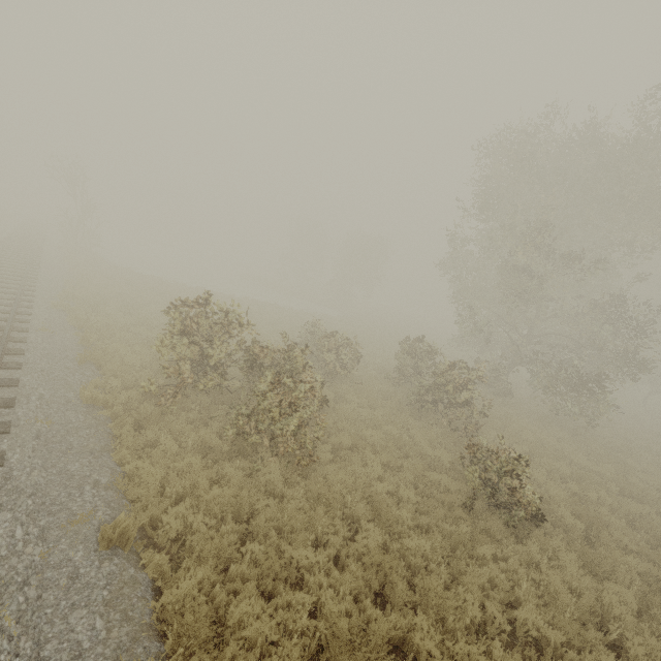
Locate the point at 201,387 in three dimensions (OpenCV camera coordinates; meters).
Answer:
(-3.58, 1.59, 9.20)

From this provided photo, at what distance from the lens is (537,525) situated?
27.8 ft

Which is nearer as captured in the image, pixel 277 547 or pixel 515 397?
pixel 277 547

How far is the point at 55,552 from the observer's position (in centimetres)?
461

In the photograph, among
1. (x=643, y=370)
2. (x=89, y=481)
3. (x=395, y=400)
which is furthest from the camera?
(x=643, y=370)

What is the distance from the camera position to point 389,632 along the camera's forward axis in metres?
4.86

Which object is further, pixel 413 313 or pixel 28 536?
pixel 413 313

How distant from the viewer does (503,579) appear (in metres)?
6.58

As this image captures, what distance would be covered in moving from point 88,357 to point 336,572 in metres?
9.16

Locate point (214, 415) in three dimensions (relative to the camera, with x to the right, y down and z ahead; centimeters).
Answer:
(-336, 246, 955)

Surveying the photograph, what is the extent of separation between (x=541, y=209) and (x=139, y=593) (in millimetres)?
21054

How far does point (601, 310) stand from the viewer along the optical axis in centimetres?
1769

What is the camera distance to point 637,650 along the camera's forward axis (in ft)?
18.2

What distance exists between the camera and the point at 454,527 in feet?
24.3

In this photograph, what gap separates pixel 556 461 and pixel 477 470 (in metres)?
7.01

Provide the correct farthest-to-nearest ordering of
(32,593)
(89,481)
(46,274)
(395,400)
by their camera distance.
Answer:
1. (46,274)
2. (395,400)
3. (89,481)
4. (32,593)

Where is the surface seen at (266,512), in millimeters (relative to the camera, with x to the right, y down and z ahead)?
(-1258, 3611, 6547)

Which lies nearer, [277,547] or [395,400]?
[277,547]

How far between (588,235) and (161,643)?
90.5 ft

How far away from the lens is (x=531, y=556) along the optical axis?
25.0 ft

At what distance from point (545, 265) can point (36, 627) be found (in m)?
22.4
